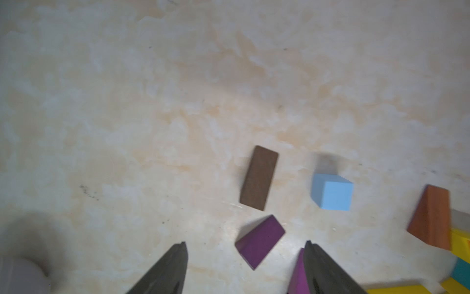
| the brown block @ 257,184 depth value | 185 mm |
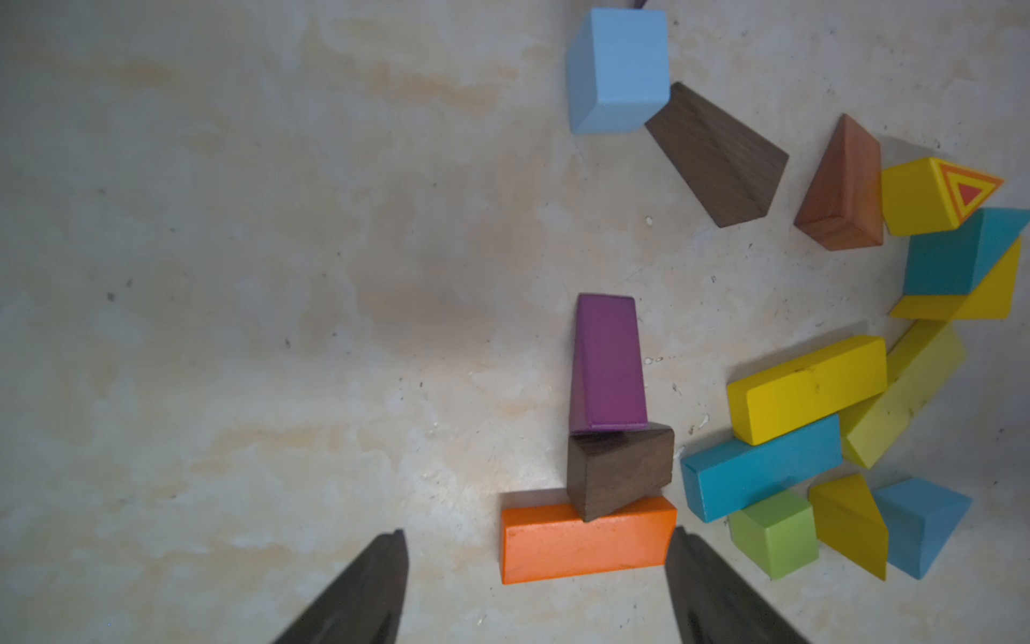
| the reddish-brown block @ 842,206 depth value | 168 mm |
